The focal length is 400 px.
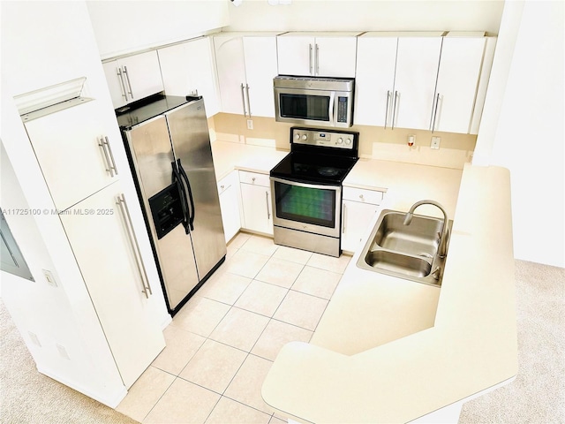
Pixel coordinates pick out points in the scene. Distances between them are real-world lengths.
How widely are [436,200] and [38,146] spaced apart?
2591 mm

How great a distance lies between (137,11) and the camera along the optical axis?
2674mm

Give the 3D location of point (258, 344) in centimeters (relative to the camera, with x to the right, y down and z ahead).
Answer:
(-18, 98, 294)

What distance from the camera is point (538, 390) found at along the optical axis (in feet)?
8.28

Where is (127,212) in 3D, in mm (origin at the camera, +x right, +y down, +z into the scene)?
(-914, 3, 2352)

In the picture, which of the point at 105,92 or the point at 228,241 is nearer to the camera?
the point at 105,92

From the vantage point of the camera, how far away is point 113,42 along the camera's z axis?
2.54 m

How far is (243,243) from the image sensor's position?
13.4ft

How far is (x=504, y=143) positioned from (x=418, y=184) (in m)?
0.80

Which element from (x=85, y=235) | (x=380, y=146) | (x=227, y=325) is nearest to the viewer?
(x=85, y=235)

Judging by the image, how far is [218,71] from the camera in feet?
11.8

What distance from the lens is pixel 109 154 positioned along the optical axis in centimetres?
217

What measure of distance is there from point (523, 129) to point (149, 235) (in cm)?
301

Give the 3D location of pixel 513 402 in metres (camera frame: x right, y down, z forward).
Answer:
(1.43, 1.18, 2.46)

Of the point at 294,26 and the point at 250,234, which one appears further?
the point at 250,234

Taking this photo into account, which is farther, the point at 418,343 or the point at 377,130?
the point at 377,130

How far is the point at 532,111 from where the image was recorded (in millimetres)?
3121

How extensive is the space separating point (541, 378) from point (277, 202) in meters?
2.40

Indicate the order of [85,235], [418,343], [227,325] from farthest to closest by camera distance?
[227,325] → [85,235] → [418,343]

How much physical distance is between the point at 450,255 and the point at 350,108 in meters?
1.70

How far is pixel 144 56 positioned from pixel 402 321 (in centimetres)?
246

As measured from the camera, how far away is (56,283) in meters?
2.10

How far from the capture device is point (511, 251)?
193 cm
